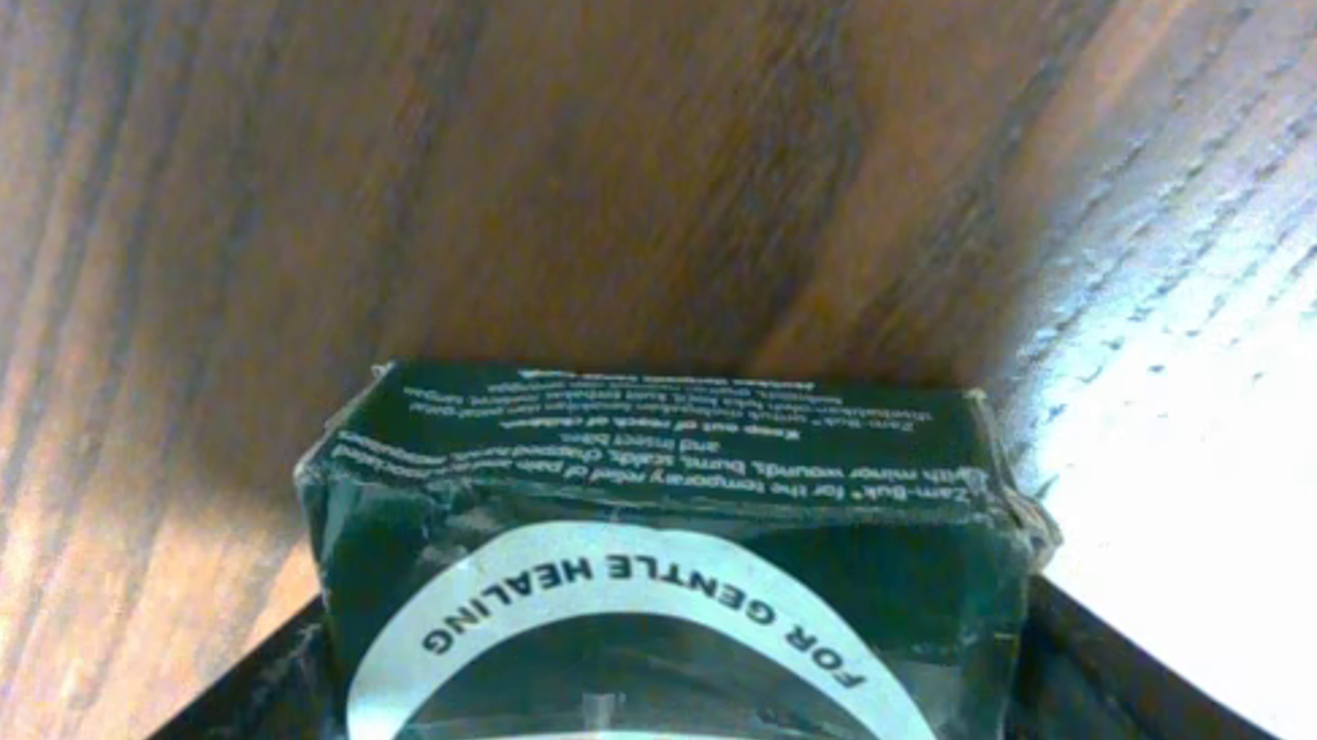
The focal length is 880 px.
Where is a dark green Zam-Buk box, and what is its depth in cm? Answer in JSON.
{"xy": [676, 567], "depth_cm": 7.1}
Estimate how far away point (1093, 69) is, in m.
0.076
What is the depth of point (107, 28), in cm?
9.0
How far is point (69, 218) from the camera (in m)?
0.099
